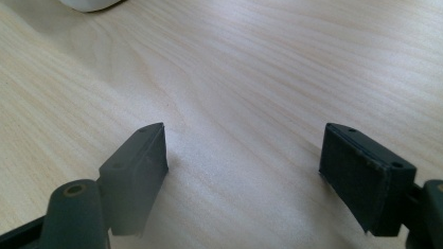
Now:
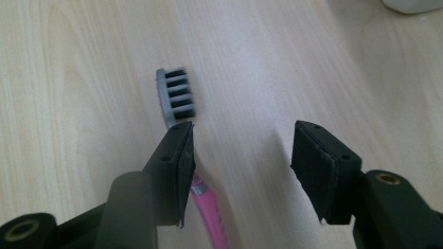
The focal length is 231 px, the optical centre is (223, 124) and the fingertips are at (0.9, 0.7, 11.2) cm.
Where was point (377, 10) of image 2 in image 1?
[78, 16]
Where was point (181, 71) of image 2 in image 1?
out of view
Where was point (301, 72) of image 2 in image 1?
[12, 82]
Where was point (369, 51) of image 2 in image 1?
[78, 42]
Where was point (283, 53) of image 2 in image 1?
out of view
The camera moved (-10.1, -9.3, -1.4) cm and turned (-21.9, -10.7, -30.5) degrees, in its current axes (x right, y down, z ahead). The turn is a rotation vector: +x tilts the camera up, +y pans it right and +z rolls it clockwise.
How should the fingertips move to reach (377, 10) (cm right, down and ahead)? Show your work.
Match in image 1: (78, 16)
Lens distortion: small
With the camera's turn undone = (78, 16) rotated by (21.9, 10.7, 30.5) degrees = (209, -177)
Shift in y = -177 - 10 = -187 px
Pixels from centre = -177 - 124 = -301 px
Depth = (focal length · move down - pixels from centre · move ahead) / shift = (231 · (-9.3) - (-301) · (-1.4)) / (-187) = (-2148.3 - 421.4) / (-187) = -2569.7 / (-187) = 13.7 cm
Right of the camera ≈ 9.3 cm
Down from the camera ≈ -6.9 cm
From the fingertips = (right, down, depth) - fingertips = (9.3, -6.9, 13.7) - (0.9, 0.7, 11.2) = (8.4, -7.6, 2.5) cm
Would the fingertips close on that exact spot? no
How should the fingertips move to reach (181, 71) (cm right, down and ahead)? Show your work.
Match in image 1: out of view, so can't triangulate
Estimated depth ≈ 12.5 cm
Right of the camera = (x - centre x) · depth / focal length = (181 - 223) · 12.5 / 231 = -2.3 cm
Down from the camera = (y - centre y) · depth / focal length = (71 - 124) · 12.5 / 231 = -2.9 cm
From the fingertips = (right, down, depth) - fingertips = (-2.3, -2.9, 12.5) - (0.9, 0.7, 11.2) = (-3.2, -3.6, 1.3) cm
Would the fingertips close on that exact spot? no
